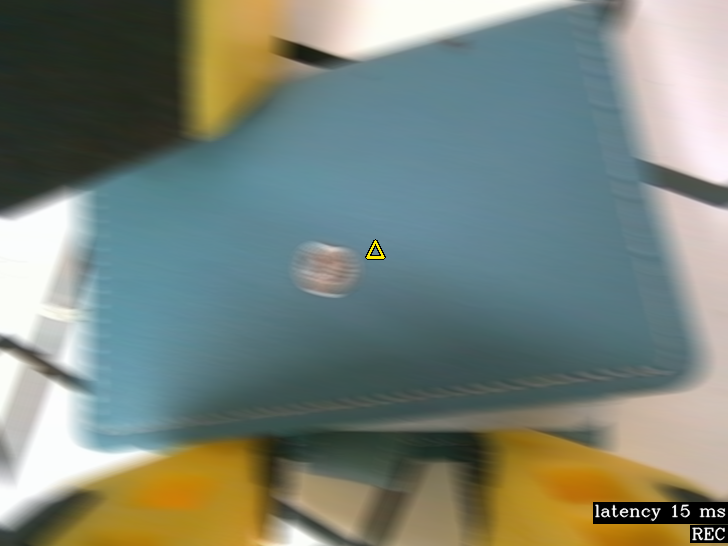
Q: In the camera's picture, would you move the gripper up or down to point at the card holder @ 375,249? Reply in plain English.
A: Up, in the camera frame.
